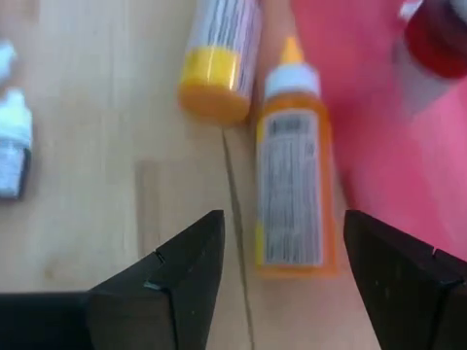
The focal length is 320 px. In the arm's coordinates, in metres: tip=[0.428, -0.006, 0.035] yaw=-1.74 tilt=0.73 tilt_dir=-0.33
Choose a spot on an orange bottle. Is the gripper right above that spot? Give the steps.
Orange bottle: pixel (291, 175)
Where the gripper would land: (285, 233)
Gap right in the image ≈ 0.002 m
Gap up in the image ≈ 0.023 m
Image right, in the arm's axes = (cos(yaw), sin(yaw)) = (cos(-1.74), sin(-1.74)) = (-0.168, -0.986)
Image up, in the arm's axes = (-sin(yaw), cos(yaw)) = (0.986, -0.168)
Move = gap right × image right + gap up × image up = 0.002 × (-0.168, -0.986) + 0.023 × (0.986, -0.168) = (0.022, -0.006) m
Goal = tip + move = (0.428, -0.006) + (0.022, -0.006) = (0.450, -0.012) m
Distance to move = √(0.022² + (-0.006)²) = 0.023 m
Lined up (within 0.02 m)? 0.023 ≥ 0.02, so no
